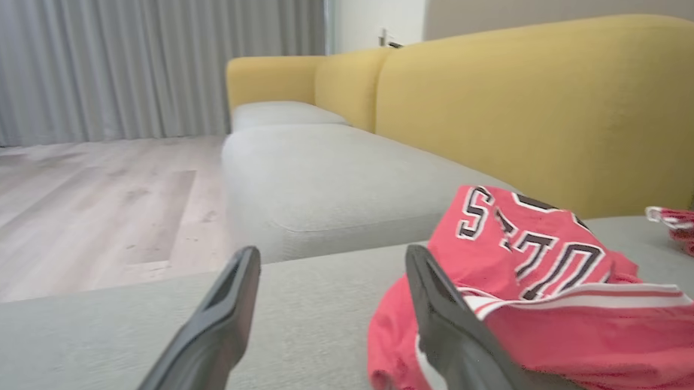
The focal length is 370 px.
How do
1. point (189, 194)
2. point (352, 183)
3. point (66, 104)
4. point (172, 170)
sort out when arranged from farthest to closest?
point (66, 104)
point (172, 170)
point (189, 194)
point (352, 183)

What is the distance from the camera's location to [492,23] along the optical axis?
1407 millimetres

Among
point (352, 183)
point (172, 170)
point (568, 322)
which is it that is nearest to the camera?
point (568, 322)

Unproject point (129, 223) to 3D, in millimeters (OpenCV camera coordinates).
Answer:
(-887, 115, 1445)

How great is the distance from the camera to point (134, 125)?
3.31 metres

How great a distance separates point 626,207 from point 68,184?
2441 millimetres

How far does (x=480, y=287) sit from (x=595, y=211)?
0.63 metres

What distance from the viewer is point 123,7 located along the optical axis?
3.05 metres

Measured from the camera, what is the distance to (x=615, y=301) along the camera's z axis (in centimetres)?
20.7

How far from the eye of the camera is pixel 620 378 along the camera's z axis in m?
0.19

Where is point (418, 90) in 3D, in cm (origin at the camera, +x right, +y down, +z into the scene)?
(24.6, -36.0, 132.1)

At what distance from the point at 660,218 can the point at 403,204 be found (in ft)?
1.17

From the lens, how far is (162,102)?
3.34 metres

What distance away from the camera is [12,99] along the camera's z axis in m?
2.95

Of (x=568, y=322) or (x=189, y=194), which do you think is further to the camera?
(x=189, y=194)

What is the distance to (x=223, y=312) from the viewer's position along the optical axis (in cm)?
7.6

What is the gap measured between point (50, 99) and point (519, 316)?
398.2cm

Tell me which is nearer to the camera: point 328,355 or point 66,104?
point 328,355

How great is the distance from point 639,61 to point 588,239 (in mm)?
572

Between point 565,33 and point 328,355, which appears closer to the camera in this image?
point 328,355

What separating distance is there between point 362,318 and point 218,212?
1423 millimetres

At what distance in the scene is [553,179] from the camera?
772mm

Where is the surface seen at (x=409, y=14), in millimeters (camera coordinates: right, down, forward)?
(320, -931, 1992)
